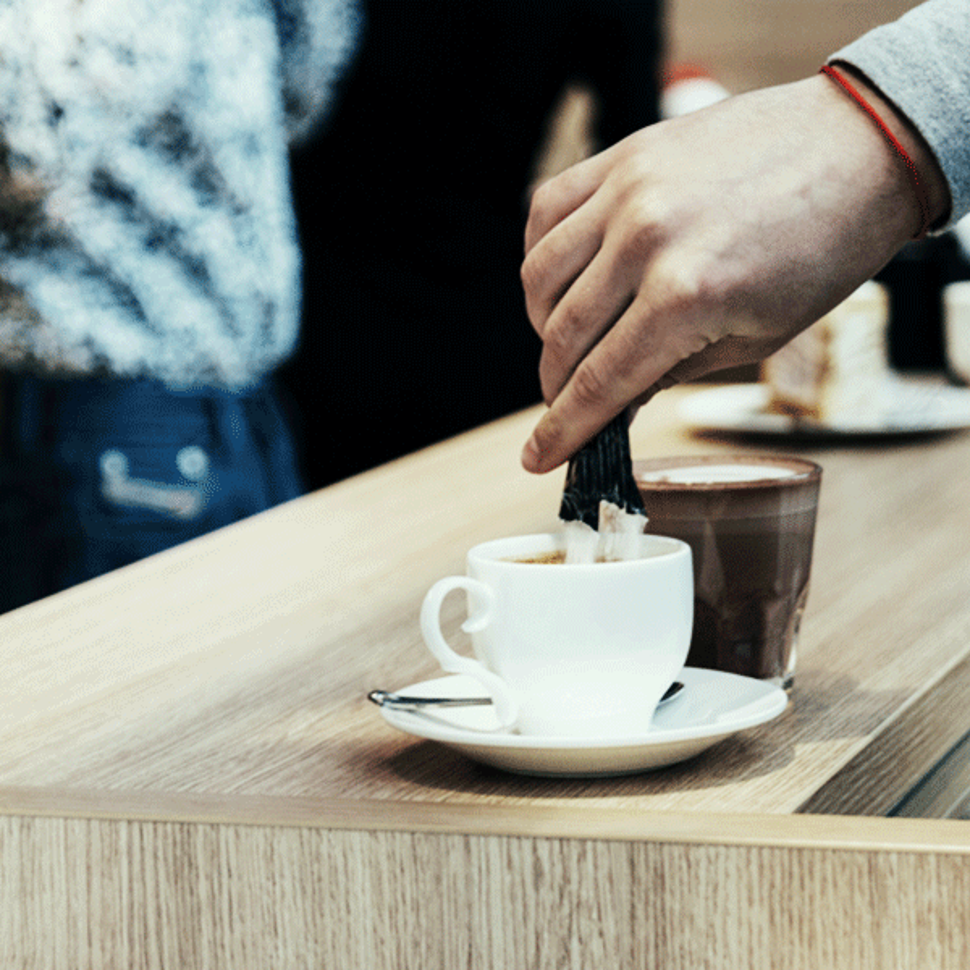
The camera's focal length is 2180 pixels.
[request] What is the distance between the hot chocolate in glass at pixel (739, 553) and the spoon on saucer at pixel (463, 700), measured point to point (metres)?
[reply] 0.111
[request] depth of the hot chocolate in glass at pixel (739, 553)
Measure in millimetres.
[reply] 766
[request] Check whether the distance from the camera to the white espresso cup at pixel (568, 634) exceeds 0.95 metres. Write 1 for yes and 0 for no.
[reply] 0
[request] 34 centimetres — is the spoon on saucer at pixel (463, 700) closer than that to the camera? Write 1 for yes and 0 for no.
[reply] 0
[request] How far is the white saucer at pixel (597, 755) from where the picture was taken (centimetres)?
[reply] 68.7
